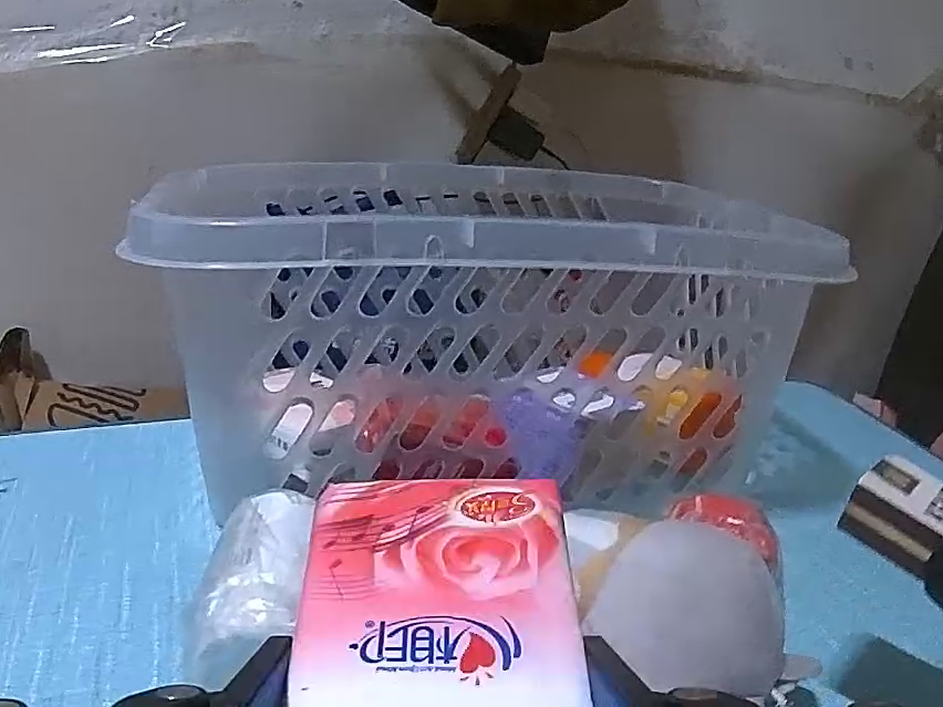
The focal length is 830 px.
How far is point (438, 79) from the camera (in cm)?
97.7
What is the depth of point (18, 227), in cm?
93.5
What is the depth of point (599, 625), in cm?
21.3
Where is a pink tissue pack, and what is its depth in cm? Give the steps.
Location: (436, 674)
Opposite edges: (292, 648), (581, 648)
Span in the image = 581 - 292 = 289 px
Physical span ≈ 4.9 cm
Depth = focal length × physical span / span in the image = 830 × 4.9 / 289 = 14.1 cm
